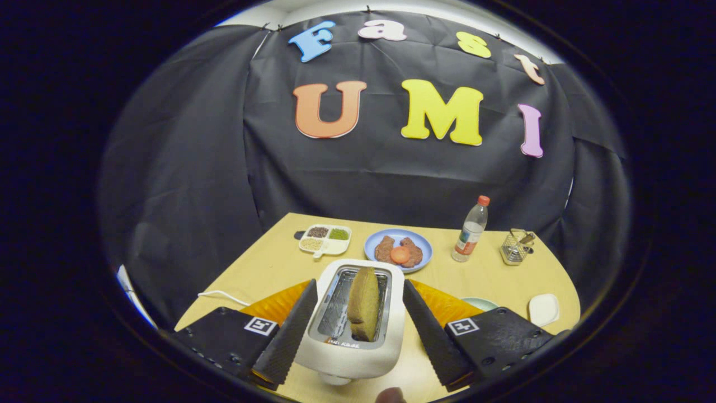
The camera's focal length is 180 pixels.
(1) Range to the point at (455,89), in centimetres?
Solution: Approx. 54 centimetres.
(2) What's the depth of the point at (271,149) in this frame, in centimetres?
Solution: Approx. 70 centimetres.
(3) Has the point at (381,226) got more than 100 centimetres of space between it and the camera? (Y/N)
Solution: N.
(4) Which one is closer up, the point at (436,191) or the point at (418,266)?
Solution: The point at (418,266).
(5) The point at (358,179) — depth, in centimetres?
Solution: Approx. 77 centimetres.
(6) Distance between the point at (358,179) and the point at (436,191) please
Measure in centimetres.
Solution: Approx. 35 centimetres.
